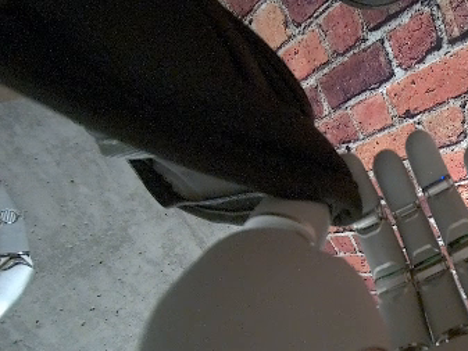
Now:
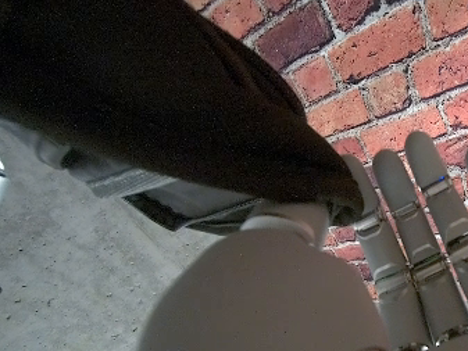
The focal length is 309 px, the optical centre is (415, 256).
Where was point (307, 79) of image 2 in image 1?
[364, 114]
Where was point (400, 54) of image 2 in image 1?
[459, 90]
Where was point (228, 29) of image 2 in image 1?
[295, 67]
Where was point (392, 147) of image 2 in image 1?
hidden
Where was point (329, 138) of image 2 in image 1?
hidden
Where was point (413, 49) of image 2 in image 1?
out of view
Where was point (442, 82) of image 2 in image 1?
out of view
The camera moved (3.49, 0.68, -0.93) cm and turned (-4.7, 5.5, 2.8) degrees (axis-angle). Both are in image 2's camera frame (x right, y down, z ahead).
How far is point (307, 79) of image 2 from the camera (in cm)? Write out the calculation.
Same point in image 1: (364, 114)
Lens distortion: small, but non-square pixels can throw off triangulation
Depth: about 61.2 cm
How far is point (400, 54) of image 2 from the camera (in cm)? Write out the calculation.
Same point in image 1: (459, 90)
Lens distortion: small, but non-square pixels can throw off triangulation
Depth: about 51.7 cm
